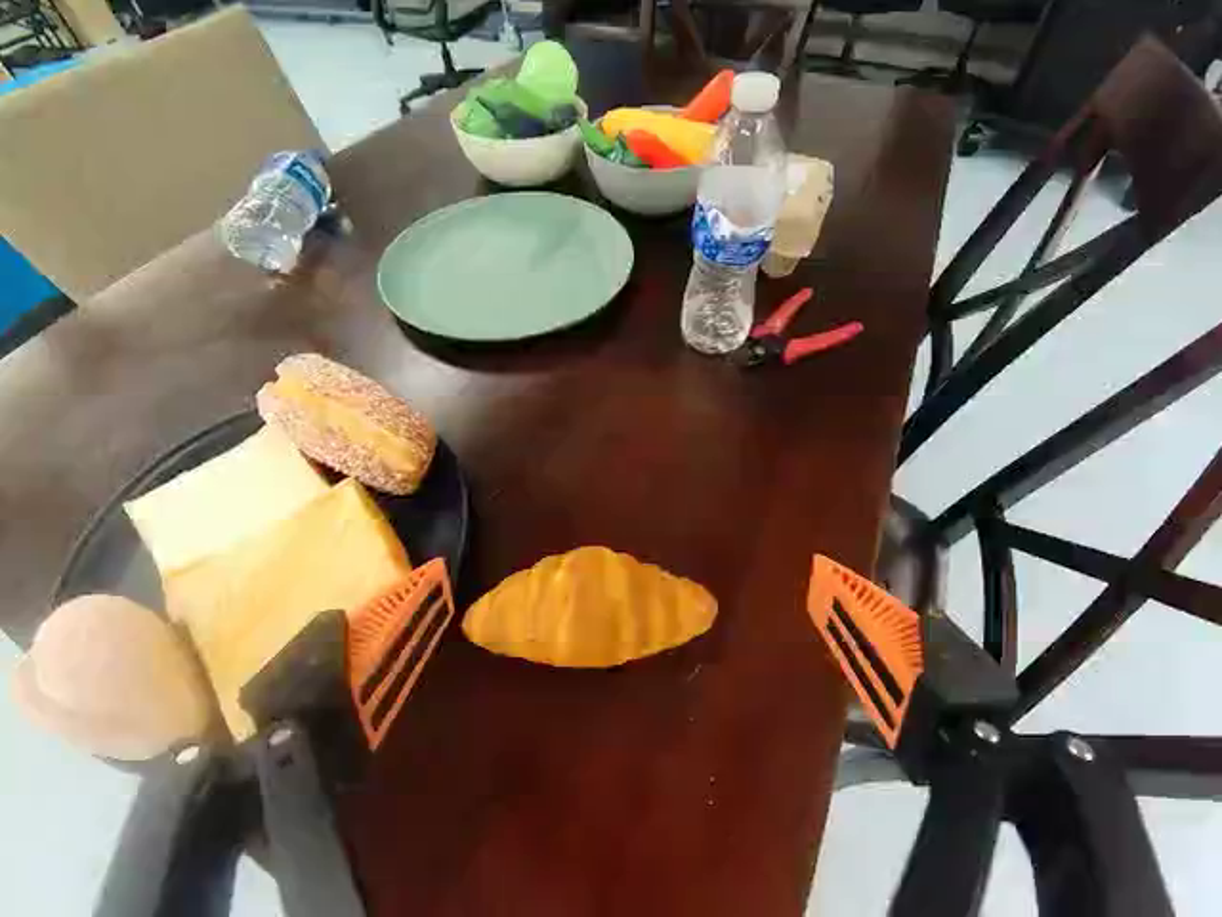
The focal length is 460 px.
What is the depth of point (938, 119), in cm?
70.0
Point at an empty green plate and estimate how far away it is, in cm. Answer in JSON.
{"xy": [506, 268], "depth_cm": 47.4}
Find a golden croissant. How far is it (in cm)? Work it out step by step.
Pixel: (590, 608)
Opposite edges: (468, 607), (716, 607)
Size in pixels = 716 − 468 = 248 px
Physical size ≈ 14.0 cm
Depth = focal length × physical size ÷ size in pixels = 460 × 14.0 ÷ 248 = 26.0 cm
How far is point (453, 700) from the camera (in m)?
0.255
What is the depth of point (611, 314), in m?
0.440
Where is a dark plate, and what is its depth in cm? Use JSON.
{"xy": [105, 554], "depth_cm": 28.6}
